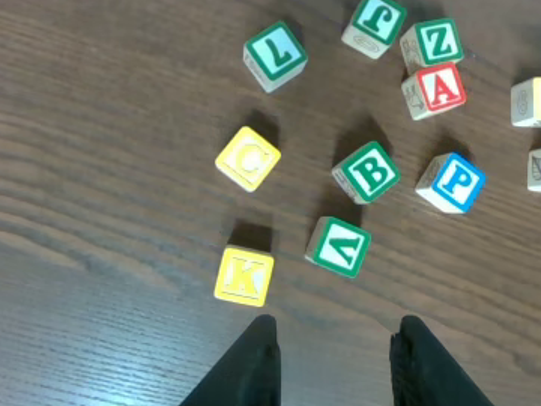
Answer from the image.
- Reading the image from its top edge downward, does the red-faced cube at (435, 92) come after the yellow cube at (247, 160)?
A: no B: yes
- A
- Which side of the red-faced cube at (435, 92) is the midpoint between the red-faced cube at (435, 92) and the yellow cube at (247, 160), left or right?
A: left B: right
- A
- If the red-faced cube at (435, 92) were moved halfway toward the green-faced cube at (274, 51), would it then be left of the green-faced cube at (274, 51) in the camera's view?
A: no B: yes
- A
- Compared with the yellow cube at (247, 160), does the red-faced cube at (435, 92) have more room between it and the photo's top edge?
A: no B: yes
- A
